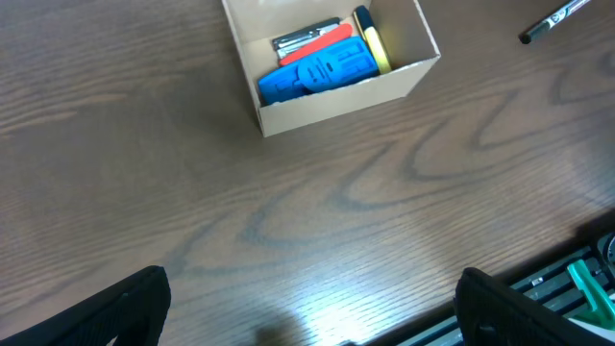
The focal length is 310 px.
does the spot at pixel (512, 215) exceed 900 mm in distance from the camera
(Y/N)
Answer: N
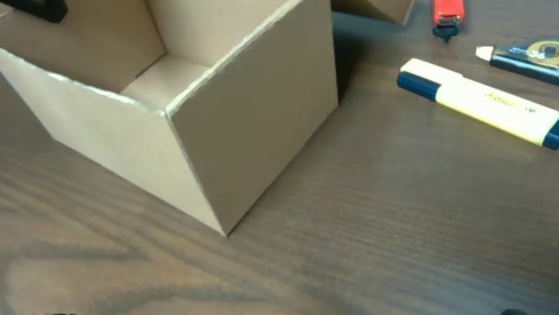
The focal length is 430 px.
does the spot at pixel (179, 142) exceed 500 mm in distance from the camera
(Y/N)
Answer: N
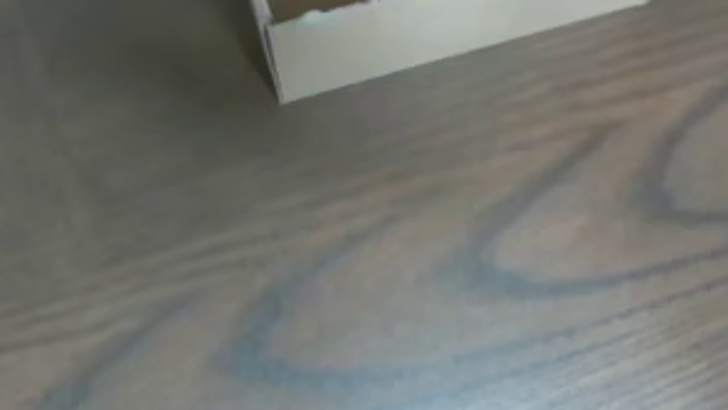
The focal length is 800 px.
does the spot at pixel (319, 250) exceed 700 mm in distance from the camera
(Y/N)
Answer: N
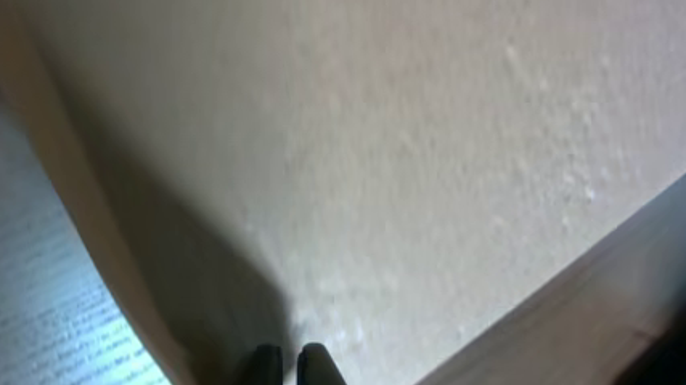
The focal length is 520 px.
does the spot at pixel (596, 308) exceed 600 mm in distance from the camera
(Y/N)
Answer: N
